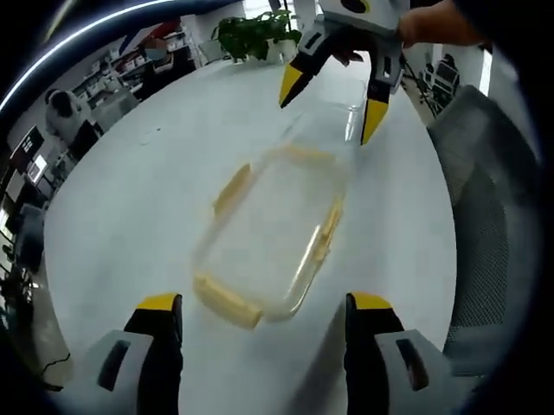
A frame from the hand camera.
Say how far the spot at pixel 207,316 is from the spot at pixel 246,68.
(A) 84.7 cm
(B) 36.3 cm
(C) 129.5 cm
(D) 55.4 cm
A

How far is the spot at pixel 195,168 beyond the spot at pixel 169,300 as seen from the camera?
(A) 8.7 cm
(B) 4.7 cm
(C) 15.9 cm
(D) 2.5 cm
C

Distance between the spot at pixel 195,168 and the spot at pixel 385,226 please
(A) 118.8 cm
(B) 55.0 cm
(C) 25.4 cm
C

